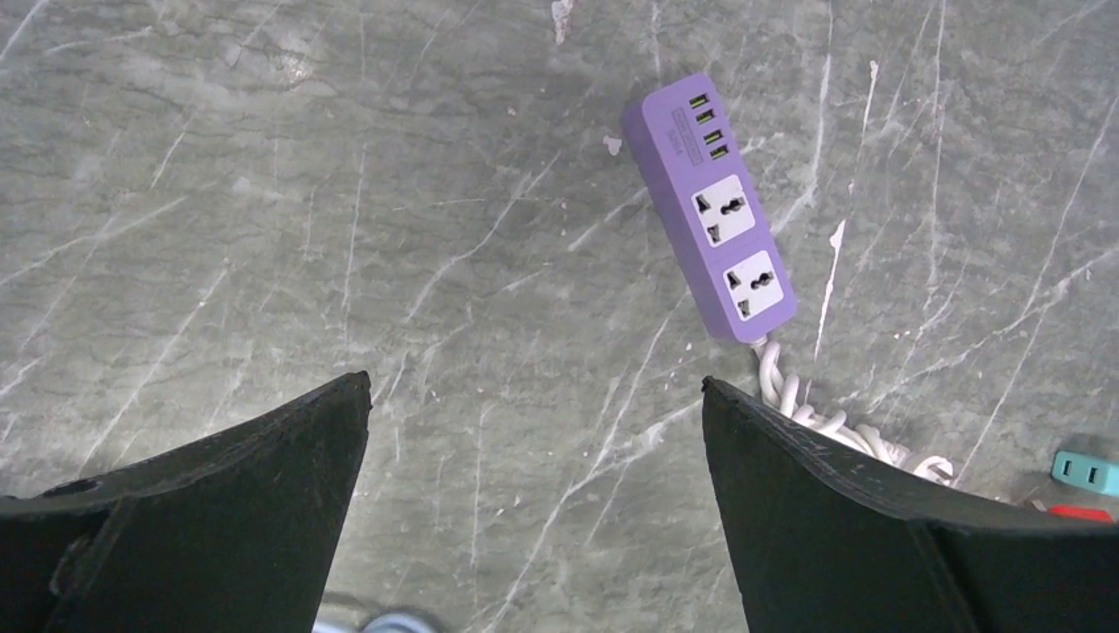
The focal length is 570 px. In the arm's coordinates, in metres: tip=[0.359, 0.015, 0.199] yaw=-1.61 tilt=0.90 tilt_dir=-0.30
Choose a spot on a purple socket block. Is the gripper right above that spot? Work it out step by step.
Purple socket block: pixel (673, 121)
Spot straight below the gripper: (448, 341)
Error right in the image ≈ 0.120 m
Error up in the image ≈ 0.126 m
Image right, in the arm's axes = (cos(yaw), sin(yaw)) = (cos(-1.61), sin(-1.61)) = (-0.039, -0.999)
Image up, in the arm's axes = (-sin(yaw), cos(yaw)) = (0.999, -0.039)
Move = error right × image right + error up × image up = 0.120 × (-0.039, -0.999) + 0.126 × (0.999, -0.039) = (0.121, -0.125) m
New position = tip + move = (0.359, 0.015) + (0.121, -0.125) = (0.480, -0.110) m
Length of the move = √(0.121² + (-0.125)²) = 0.174 m
Lined up (within 0.02 m)? 0.174 ≥ 0.02, so no
